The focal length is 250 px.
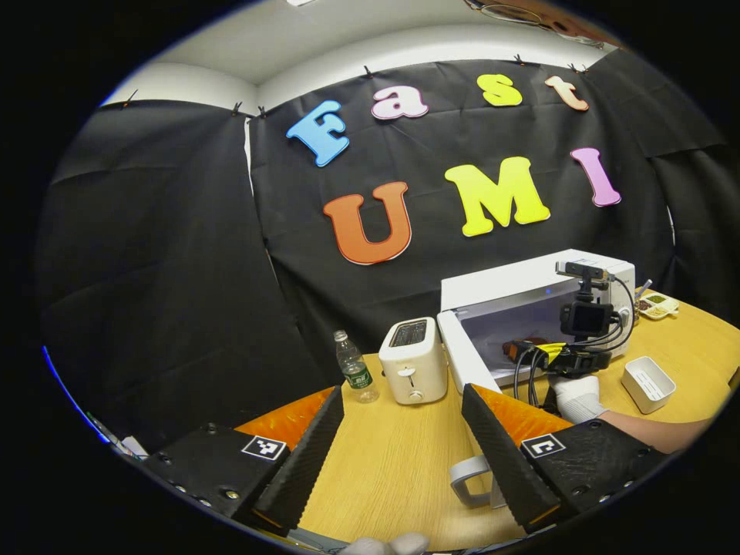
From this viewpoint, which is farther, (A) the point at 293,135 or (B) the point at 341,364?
(A) the point at 293,135

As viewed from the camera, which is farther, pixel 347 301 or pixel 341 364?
pixel 347 301

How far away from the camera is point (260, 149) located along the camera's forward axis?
0.817m

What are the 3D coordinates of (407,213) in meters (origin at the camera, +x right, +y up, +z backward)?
(0.121, 0.242, -0.792)

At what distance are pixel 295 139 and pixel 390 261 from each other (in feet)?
2.247

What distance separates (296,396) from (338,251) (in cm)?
62.0

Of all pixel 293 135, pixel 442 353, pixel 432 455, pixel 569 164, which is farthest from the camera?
pixel 293 135

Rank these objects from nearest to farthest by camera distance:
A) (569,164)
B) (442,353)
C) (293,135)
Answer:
(442,353) → (569,164) → (293,135)

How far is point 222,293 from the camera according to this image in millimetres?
677

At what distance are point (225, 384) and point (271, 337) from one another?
256mm

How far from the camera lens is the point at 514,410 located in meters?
0.092

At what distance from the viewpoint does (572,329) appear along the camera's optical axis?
23.3 centimetres

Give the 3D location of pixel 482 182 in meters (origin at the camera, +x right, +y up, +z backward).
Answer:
(0.374, 0.375, -0.720)

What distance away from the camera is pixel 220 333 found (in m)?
0.643

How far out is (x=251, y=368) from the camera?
694 millimetres

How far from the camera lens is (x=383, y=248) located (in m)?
0.819

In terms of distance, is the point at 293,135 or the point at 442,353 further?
the point at 293,135

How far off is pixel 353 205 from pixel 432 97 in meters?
0.601

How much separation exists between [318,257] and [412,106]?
746mm

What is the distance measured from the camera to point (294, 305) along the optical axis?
879mm

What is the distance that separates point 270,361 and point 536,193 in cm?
114.4

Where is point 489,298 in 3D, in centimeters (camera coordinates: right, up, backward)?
(20.1, -4.1, -37.9)

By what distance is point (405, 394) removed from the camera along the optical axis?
470 millimetres
